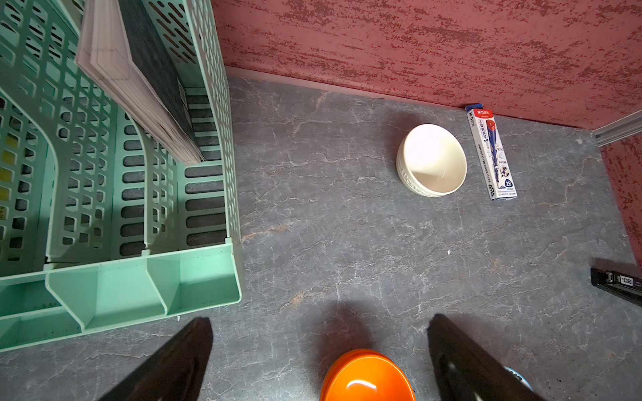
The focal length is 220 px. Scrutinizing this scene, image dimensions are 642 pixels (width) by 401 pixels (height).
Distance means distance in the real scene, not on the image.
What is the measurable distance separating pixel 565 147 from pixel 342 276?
60.0 cm

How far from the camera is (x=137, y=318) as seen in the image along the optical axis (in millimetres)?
254

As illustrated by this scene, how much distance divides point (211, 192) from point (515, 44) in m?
0.538

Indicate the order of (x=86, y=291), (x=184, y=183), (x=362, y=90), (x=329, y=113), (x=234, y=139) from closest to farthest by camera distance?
(x=86, y=291), (x=184, y=183), (x=234, y=139), (x=329, y=113), (x=362, y=90)

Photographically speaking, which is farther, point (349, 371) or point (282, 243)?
point (282, 243)

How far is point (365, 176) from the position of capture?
0.402 metres

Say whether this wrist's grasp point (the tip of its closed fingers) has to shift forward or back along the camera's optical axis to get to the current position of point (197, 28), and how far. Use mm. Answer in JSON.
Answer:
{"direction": "forward", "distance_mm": 99}

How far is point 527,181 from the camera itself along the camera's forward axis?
0.471 meters

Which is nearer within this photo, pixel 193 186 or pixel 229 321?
pixel 229 321

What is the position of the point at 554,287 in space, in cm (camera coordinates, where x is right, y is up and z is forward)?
(44.0, -15.6, 41.9)

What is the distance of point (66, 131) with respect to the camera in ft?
0.835

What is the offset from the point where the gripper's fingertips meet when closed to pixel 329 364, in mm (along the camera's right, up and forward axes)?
(15, -168, 221)

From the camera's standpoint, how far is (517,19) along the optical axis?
33.3 centimetres

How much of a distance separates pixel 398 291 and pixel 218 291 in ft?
0.884

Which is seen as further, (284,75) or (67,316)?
(284,75)

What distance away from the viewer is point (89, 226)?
265 millimetres

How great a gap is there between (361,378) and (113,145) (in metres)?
0.451

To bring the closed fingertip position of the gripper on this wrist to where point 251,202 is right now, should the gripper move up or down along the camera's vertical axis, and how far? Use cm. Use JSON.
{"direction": "up", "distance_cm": 4.5}

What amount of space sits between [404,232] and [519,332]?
25.2 cm

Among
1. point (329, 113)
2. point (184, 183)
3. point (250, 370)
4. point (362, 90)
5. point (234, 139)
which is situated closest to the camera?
point (250, 370)

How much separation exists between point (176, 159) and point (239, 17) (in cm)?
22.3

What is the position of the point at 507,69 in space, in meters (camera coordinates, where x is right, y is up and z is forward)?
(0.350, 0.224, 0.416)

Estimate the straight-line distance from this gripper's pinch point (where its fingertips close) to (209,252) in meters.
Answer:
0.218

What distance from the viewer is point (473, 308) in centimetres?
37.9

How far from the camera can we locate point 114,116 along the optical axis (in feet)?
1.086

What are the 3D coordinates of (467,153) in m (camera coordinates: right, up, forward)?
(0.304, 0.086, 0.460)

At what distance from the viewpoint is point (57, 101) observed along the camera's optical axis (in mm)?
237
